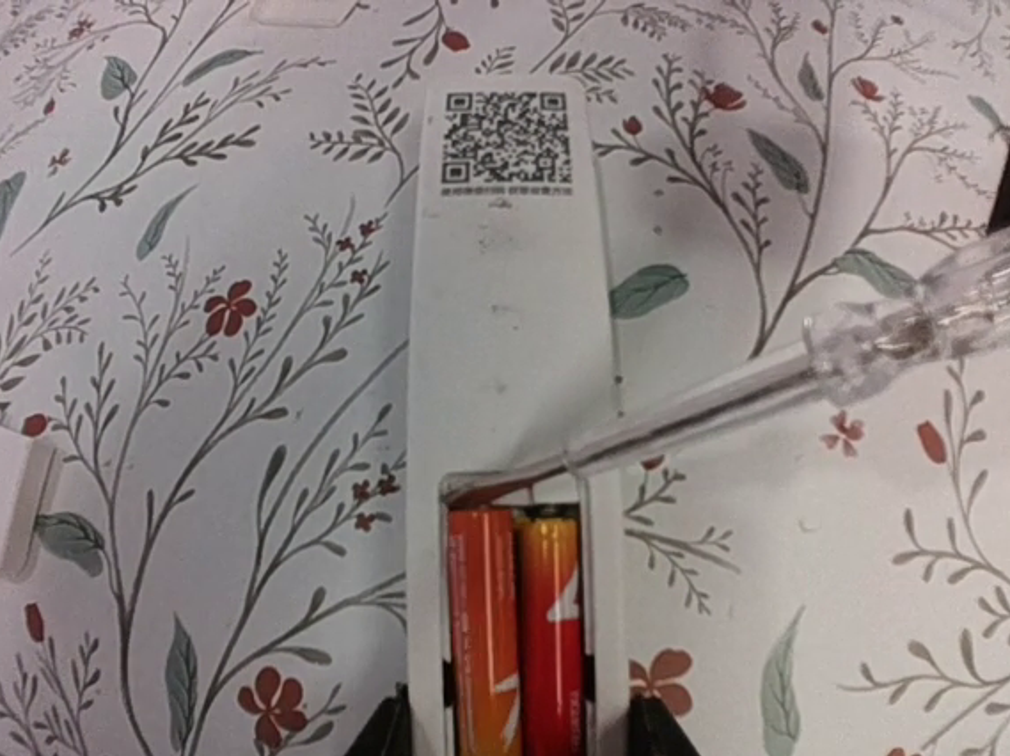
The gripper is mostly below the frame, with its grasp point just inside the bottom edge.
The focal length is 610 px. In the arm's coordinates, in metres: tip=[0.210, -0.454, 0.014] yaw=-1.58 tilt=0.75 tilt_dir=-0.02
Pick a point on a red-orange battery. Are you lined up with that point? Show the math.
Red-orange battery: at (549, 540)
Where the gripper would land, going straight down: (521, 725)
Offset right in the image: about 0.004 m
Offset up in the image: about 0.032 m
Image right, in the arm's axes = (cos(yaw), sin(yaw)) = (cos(-1.58), sin(-1.58)) = (-0.009, -1.000)
Image up, in the arm's axes = (-sin(yaw), cos(yaw)) = (1.000, -0.009)
Move = offset right * image right + offset up * image up = 0.004 * (-0.009, -1.000) + 0.032 * (1.000, -0.009) = (0.032, -0.004) m
Goal = tip + move = (0.210, -0.454) + (0.032, -0.004) = (0.242, -0.458) m
Length of the move = sqrt(0.032^2 + (-0.004)^2) = 0.032 m
Lined up (within 0.02 m)? 0.032 >= 0.02, so no
